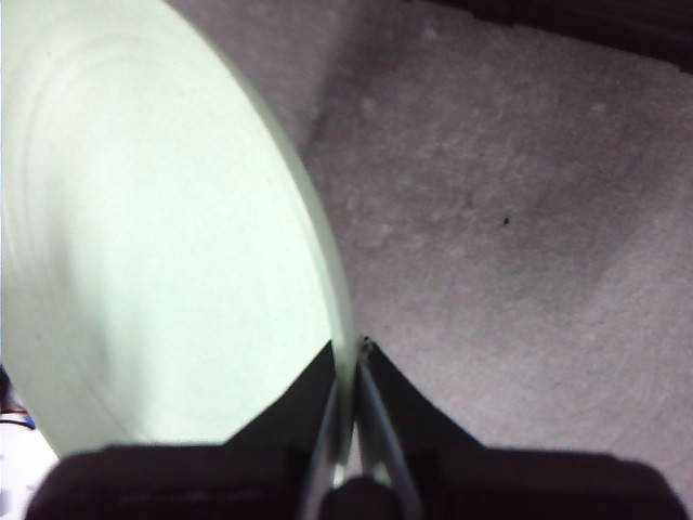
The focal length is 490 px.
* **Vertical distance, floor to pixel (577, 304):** 0.0 cm.
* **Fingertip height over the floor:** 18.3 cm.
